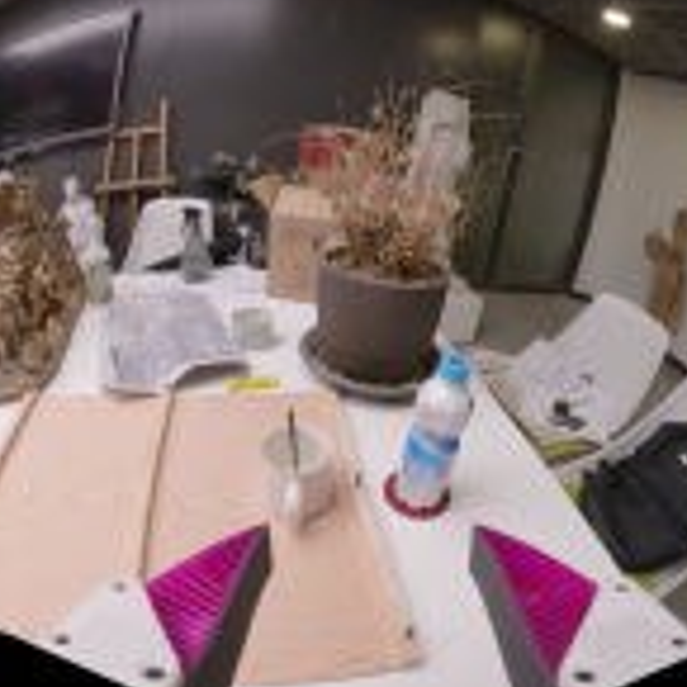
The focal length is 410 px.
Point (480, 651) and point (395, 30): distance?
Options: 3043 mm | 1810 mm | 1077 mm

3043 mm

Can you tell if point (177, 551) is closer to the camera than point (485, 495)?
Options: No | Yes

Yes

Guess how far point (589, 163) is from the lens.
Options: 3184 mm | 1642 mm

3184 mm

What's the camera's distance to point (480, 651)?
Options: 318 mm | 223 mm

318 mm

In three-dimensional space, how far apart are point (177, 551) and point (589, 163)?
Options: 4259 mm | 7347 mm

4259 mm

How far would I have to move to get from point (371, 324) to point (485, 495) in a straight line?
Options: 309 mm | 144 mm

309 mm

